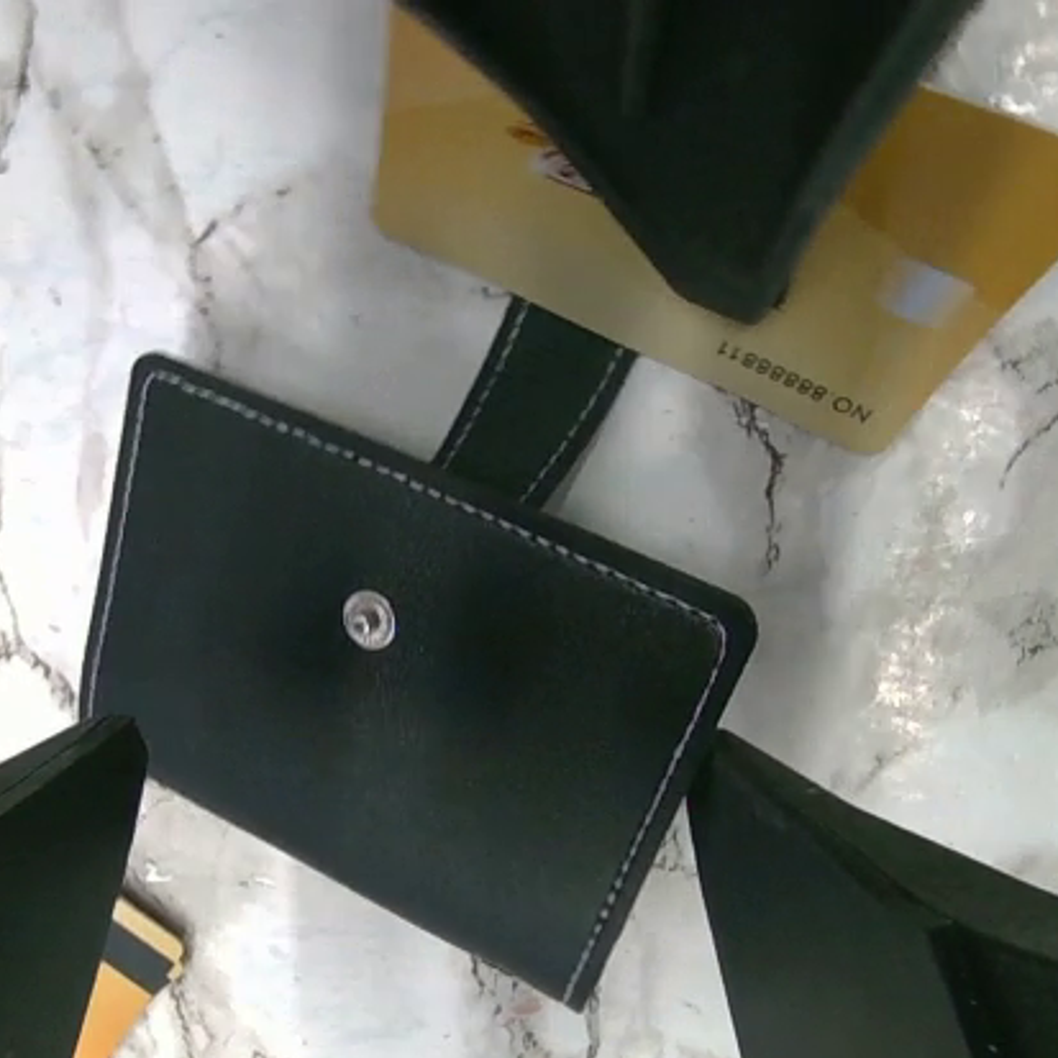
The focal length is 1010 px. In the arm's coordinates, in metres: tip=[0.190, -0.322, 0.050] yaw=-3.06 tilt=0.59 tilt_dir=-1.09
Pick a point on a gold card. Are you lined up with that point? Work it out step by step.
Gold card: pixel (972, 198)
Going straight down, the gripper lands at: (424, 724)
Error right in the picture ≈ 0.067 m
Error up in the picture ≈ 0.076 m
Picture right, in the arm's axes = (cos(yaw), sin(yaw)) = (cos(-3.06), sin(-3.06)) = (-0.997, -0.082)
Picture up, in the arm's axes = (-sin(yaw), cos(yaw)) = (0.082, -0.997)
Move = error right × picture right + error up × picture up = 0.067 × (-0.997, -0.082) + 0.076 × (0.082, -0.997) = (-0.061, -0.081) m
New position = tip + move = (0.190, -0.322) + (-0.061, -0.081) = (0.129, -0.403) m
Distance to move = √((-0.061)² + (-0.081)²) = 0.101 m
Lined up (within 0.02 m)? 0.101 ≥ 0.02, so no
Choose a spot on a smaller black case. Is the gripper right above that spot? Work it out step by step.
Smaller black case: pixel (482, 774)
Going straight down, the gripper lands at: (424, 724)
Error right in the picture ≈ 0.009 m
Error up in the picture ≈ -0.007 m
Picture right, in the arm's axes = (cos(yaw), sin(yaw)) = (cos(-3.06), sin(-3.06)) = (-0.997, -0.082)
Picture up, in the arm's axes = (-sin(yaw), cos(yaw)) = (0.082, -0.997)
Move = error right × picture right + error up × picture up = 0.009 × (-0.997, -0.082) + (-0.007) × (0.082, -0.997) = (-0.010, 0.006) m
New position = tip + move = (0.190, -0.322) + (-0.010, 0.006) = (0.180, -0.316) m
Distance to move = √((-0.010)² + 0.006²) = 0.012 m
Lined up (within 0.02 m)? 0.012 < 0.02, so yes
